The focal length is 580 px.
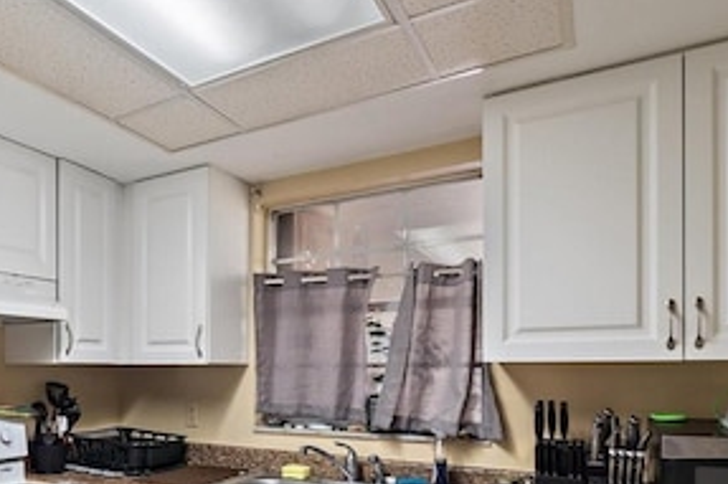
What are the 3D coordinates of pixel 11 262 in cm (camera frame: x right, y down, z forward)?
(-127, 6, 190)

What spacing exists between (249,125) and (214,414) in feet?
4.27

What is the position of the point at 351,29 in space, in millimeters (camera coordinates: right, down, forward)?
(-62, -501, 1607)

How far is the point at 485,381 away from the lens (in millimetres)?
2159

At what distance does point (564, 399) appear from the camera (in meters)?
2.11

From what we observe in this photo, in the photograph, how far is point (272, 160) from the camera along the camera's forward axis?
2.43 metres

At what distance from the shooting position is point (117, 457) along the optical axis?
2.10 m

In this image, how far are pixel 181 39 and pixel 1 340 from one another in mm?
1497

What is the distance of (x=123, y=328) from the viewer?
2.39 meters

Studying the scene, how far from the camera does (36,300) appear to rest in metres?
1.96

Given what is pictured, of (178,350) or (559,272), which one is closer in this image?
(559,272)

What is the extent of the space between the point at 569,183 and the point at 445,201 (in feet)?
2.02

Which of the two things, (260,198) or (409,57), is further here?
(260,198)

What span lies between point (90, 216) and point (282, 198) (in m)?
0.84

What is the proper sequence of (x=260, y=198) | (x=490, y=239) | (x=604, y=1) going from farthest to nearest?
(x=260, y=198) > (x=490, y=239) > (x=604, y=1)

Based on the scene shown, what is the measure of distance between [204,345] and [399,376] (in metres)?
0.78

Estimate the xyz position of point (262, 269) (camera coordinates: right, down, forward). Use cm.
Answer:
(-48, 14, 266)

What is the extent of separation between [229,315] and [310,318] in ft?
1.14

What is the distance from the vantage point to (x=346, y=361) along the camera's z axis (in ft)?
7.76

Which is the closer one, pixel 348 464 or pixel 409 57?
pixel 409 57

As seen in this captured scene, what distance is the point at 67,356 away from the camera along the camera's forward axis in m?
2.07

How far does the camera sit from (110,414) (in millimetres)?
2659

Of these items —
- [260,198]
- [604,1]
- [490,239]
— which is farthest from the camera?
[260,198]
